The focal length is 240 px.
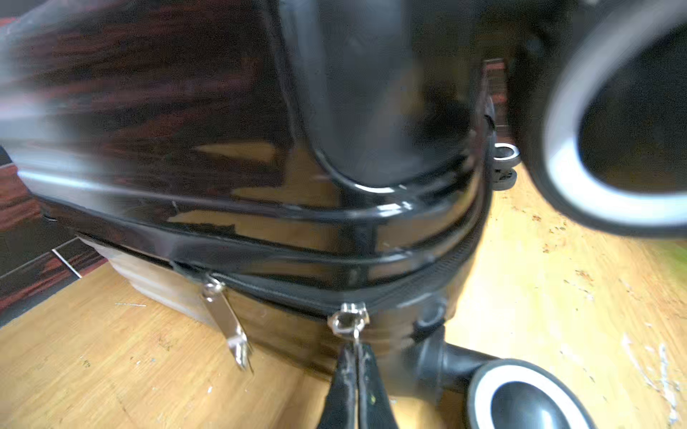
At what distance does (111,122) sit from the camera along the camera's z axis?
0.279ft

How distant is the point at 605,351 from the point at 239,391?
10.75 inches

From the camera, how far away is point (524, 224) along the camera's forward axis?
289mm

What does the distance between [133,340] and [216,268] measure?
22.9 cm

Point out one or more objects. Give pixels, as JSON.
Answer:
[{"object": "zipper track", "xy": [438, 269]}]

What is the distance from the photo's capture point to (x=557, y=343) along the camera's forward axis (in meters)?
0.182

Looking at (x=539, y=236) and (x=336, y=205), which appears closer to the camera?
(x=336, y=205)

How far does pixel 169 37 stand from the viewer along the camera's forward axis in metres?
0.061

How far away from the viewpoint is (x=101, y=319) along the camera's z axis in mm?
271

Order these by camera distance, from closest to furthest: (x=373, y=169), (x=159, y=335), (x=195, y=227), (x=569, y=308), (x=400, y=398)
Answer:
(x=373, y=169) → (x=195, y=227) → (x=400, y=398) → (x=569, y=308) → (x=159, y=335)

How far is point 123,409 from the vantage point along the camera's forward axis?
0.625 ft

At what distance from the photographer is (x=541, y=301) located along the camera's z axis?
0.688 feet

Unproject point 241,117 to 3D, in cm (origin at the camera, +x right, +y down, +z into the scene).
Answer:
(-2.7, -2.4, 6.3)

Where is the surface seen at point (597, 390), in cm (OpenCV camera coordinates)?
(16.4, 10.8, 15.6)

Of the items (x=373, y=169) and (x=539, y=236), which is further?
(x=539, y=236)

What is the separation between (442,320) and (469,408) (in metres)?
0.053

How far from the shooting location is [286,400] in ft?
0.576

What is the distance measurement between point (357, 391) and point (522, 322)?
0.634ft
